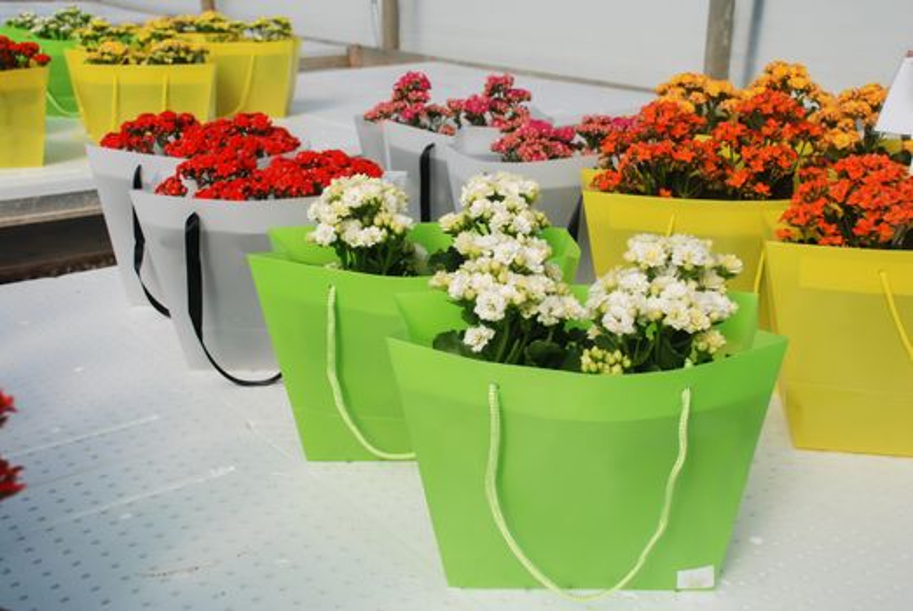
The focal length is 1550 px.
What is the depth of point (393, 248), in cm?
120.8
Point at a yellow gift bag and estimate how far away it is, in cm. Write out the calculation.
Position in the image: (845, 346)
Opposite edges: (828, 247), (863, 451)
Apparent size = sqrt((863 - 828)**2 + (451 - 247)**2) = 207 px
Actual size ~ 15.8 cm
Distance = focal length * actual size / apparent size = 1550 * 15.8 / 207 = 118.3 cm
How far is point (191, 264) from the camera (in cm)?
129.5
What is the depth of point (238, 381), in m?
1.316
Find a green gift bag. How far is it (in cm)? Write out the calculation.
Position in the image: (580, 459)
Opposite edges: (416, 449), (748, 470)
Apparent size = sqrt((748 - 416)**2 + (470 - 449)**2) = 333 px
Actual size ~ 22.0 cm
Distance = focal length * actual size / apparent size = 1550 * 22.0 / 333 = 102.4 cm
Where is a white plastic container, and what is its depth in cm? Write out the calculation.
Position in the image: (121, 210)
Opposite edges: (121, 151), (138, 304)
Apparent size = sqrt((138 - 121)**2 + (304 - 151)**2) = 154 px
Actual size ~ 14.8 cm
Distance = focal length * actual size / apparent size = 1550 * 14.8 / 154 = 149.0 cm
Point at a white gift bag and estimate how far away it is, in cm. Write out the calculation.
Position in the image: (215, 273)
Opposite edges: (201, 199), (236, 383)
Apparent size = sqrt((236 - 201)**2 + (383 - 199)**2) = 187 px
Actual size ~ 15.8 cm
Distance = focal length * actual size / apparent size = 1550 * 15.8 / 187 = 131.0 cm
